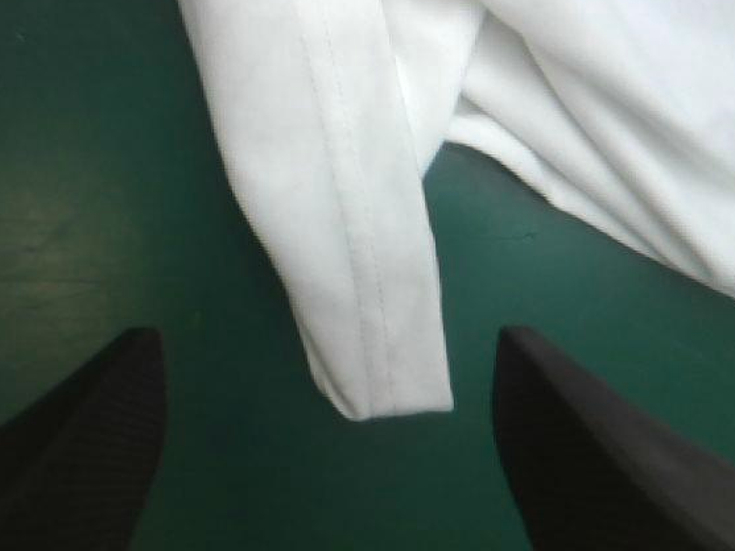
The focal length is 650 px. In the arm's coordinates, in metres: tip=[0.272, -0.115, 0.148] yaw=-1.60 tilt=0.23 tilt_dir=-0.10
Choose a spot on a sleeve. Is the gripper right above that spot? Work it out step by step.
Sleeve: at (364, 301)
Spot straight below the gripper: (329, 302)
Offset right in the picture ≈ 0.009 m
Offset up in the picture ≈ -0.001 m
Picture right, in the arm's axes = (cos(yaw), sin(yaw)) = (cos(-1.60), sin(-1.60)) = (-0.029, -1.000)
Picture up, in the arm's axes = (-sin(yaw), cos(yaw)) = (1.000, -0.029)
Move = offset right · picture right + offset up · picture up = 0.009 · (-0.029, -1.000) + (-0.001) · (1.000, -0.029) = (-0.001, -0.009) m
Target = tip + move = (0.272, -0.115) + (-0.001, -0.009) = (0.271, -0.124) m
Length of the move = √((-0.001)² + (-0.009)²) = 0.009 m
Lined up (within 0.02 m)? 0.009 < 0.02, so yes
